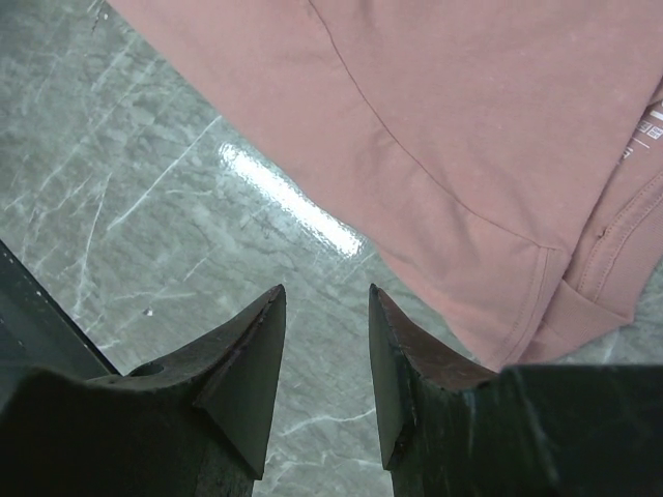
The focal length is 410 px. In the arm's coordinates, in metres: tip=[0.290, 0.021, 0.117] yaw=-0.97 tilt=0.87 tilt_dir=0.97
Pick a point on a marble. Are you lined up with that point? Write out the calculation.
Marble: pixel (152, 222)
Going straight down, the gripper lands at: (403, 263)
Error right in the image ≈ -0.206 m
Error up in the image ≈ 0.025 m
Image right, in the arm's axes = (cos(yaw), sin(yaw)) = (cos(-0.97), sin(-0.97)) = (0.565, -0.825)
Image up, in the arm's axes = (-sin(yaw), cos(yaw)) = (0.825, 0.565)
Move = error right × image right + error up × image up = -0.206 × (0.565, -0.825) + 0.025 × (0.825, 0.565) = (-0.096, 0.184) m
New position = tip + move = (0.290, 0.021) + (-0.096, 0.184) = (0.194, 0.205) m
Length of the move = √((-0.096)² + 0.184²) = 0.208 m
Lined up (within 0.02 m)? 0.208 ≥ 0.02, so no
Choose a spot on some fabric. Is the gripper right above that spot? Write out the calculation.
Fabric: pixel (461, 129)
Going straight down, the gripper lands at: (403, 263)
Error right in the image ≈ 0.034 m
Error up in the image ≈ 0.076 m
Image right, in the arm's axes = (cos(yaw), sin(yaw)) = (cos(-0.97), sin(-0.97)) = (0.565, -0.825)
Image up, in the arm's axes = (-sin(yaw), cos(yaw)) = (0.825, 0.565)
Move = error right × image right + error up × image up = 0.034 × (0.565, -0.825) + 0.076 × (0.825, 0.565) = (0.082, 0.015) m
New position = tip + move = (0.290, 0.021) + (0.082, 0.015) = (0.372, 0.036) m
Length of the move = √(0.082² + 0.015²) = 0.083 m
Lined up (within 0.02 m)? 0.083 ≥ 0.02, so no
